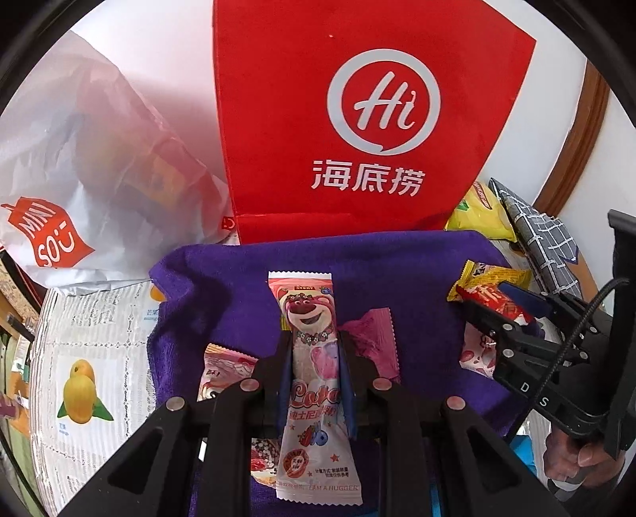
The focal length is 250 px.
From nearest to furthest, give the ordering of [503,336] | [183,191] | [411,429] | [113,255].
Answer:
1. [411,429]
2. [503,336]
3. [113,255]
4. [183,191]

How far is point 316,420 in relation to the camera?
8.9 centimetres

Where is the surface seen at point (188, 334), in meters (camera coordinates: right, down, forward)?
(-0.089, 0.042, 0.155)

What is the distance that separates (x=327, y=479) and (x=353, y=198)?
0.634 ft

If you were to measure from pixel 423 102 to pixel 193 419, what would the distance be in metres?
0.213

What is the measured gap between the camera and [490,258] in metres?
0.230

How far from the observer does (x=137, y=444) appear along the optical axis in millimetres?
42

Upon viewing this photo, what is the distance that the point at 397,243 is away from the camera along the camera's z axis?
224 mm

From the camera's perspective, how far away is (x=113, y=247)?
0.457 ft

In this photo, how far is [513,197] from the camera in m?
0.340

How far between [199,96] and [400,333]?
303 millimetres

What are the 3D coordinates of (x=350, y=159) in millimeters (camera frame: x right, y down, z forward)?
(27, -87, 166)

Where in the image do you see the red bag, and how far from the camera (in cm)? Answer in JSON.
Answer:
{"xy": [358, 119], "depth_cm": 13.9}

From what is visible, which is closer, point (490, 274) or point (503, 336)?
point (503, 336)

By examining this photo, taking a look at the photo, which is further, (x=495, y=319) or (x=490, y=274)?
(x=490, y=274)

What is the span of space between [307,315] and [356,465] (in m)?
0.114

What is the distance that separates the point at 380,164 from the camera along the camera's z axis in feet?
0.557

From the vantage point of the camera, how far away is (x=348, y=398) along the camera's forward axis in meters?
0.077

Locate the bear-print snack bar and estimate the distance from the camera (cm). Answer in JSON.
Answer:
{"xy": [314, 358], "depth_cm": 10.4}
